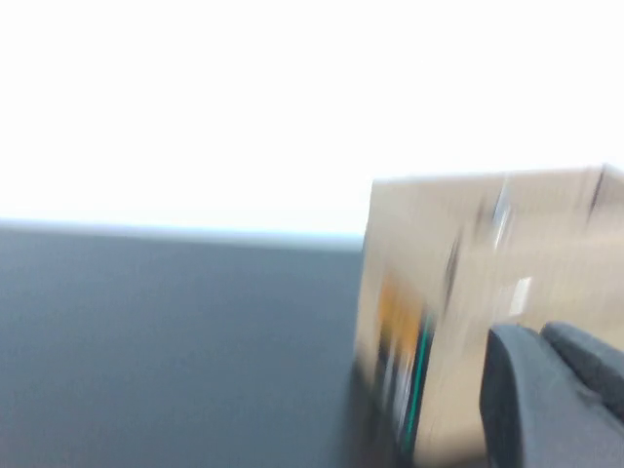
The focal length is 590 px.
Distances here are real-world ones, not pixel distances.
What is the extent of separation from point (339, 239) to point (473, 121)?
0.174 metres

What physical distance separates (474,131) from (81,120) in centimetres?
36.2

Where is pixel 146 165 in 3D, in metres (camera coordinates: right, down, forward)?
(-0.154, -0.078, 0.564)

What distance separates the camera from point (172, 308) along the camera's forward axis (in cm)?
50.3

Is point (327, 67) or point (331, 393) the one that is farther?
point (327, 67)

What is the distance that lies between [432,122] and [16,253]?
0.410 meters

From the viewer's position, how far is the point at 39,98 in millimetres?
530

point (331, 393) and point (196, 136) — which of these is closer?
point (331, 393)

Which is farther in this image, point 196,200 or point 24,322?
point 196,200

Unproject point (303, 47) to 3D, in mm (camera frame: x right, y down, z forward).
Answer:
(-4, -174, 516)

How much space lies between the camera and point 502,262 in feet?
1.009

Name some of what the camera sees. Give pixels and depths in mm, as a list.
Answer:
- box (467, 253): 302 mm

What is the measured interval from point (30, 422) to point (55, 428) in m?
0.016

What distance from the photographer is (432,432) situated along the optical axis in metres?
0.348

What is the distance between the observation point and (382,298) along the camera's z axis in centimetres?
38.6

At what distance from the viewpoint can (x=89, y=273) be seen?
542 mm

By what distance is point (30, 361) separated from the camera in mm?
422

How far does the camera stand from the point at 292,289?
1.811ft
